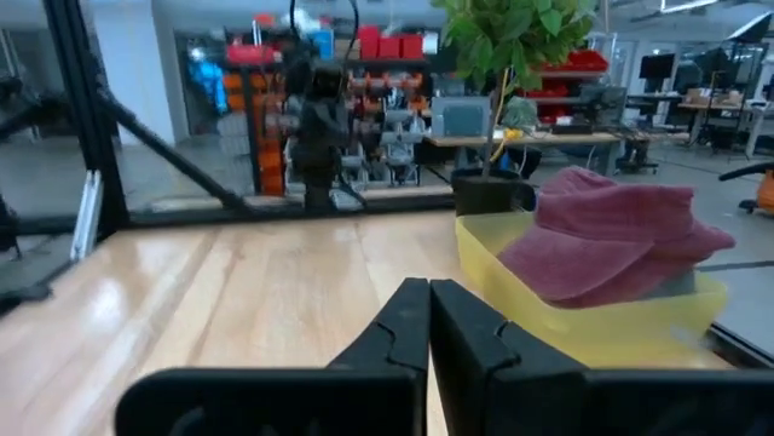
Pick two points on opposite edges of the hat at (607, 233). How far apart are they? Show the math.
True size ≈ 17.0 cm
Endpoints: (571, 167), (641, 295)
Apparent size = sqrt((641 - 571)^2 + (295 - 167)^2) = 146 px
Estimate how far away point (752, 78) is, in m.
4.331
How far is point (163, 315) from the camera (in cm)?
44.4
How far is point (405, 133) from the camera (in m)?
2.363
